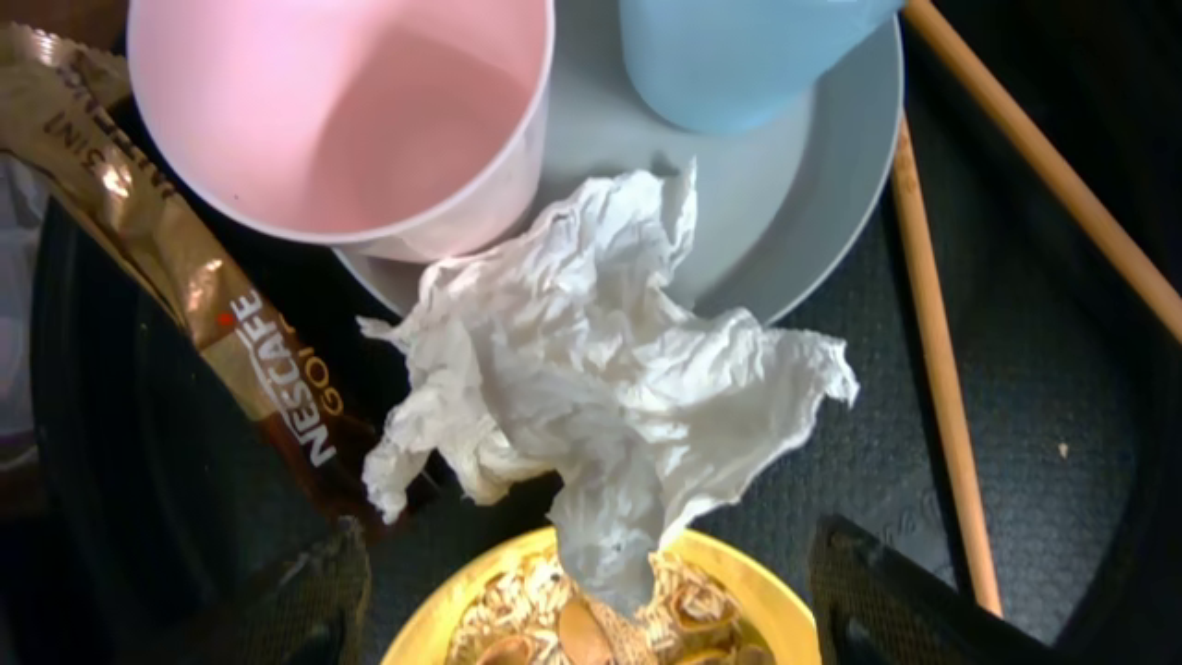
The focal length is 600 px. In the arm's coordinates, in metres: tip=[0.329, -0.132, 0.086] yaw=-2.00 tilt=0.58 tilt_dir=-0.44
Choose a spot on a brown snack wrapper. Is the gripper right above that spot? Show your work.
Brown snack wrapper: at (63, 80)
Going straight down, the gripper lands at: (586, 526)
Error right in the image ≈ -0.133 m
Error up in the image ≈ 0.104 m
Image right, in the arm's axes = (cos(yaw), sin(yaw)) = (cos(-2.00), sin(-2.00)) = (-0.416, -0.909)
Image up, in the arm's axes = (-sin(yaw), cos(yaw)) = (0.909, -0.416)
Move = error right × image right + error up × image up = -0.133 × (-0.416, -0.909) + 0.104 × (0.909, -0.416) = (0.150, 0.078) m
New position = tip + move = (0.329, -0.132) + (0.150, 0.078) = (0.479, -0.054) m
Length of the move = √(0.150² + 0.078²) = 0.169 m
Lined up (within 0.02 m)? 0.169 ≥ 0.02, so no
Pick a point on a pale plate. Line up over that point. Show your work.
Pale plate: at (789, 176)
Going straight down, the gripper lands at: (586, 526)
Error right in the image ≈ 0.065 m
Error up in the image ≈ 0.097 m
Image right, in the arm's axes = (cos(yaw), sin(yaw)) = (cos(-2.00), sin(-2.00)) = (-0.416, -0.909)
Image up, in the arm's axes = (-sin(yaw), cos(yaw)) = (0.909, -0.416)
Move = error right × image right + error up × image up = 0.065 × (-0.416, -0.909) + 0.097 × (0.909, -0.416) = (0.061, -0.099) m
New position = tip + move = (0.329, -0.132) + (0.061, -0.099) = (0.390, -0.231) m
Length of the move = √(0.061² + (-0.099)²) = 0.116 m
Lined up already (within 0.02 m)? 0.116 ≥ 0.02, so no
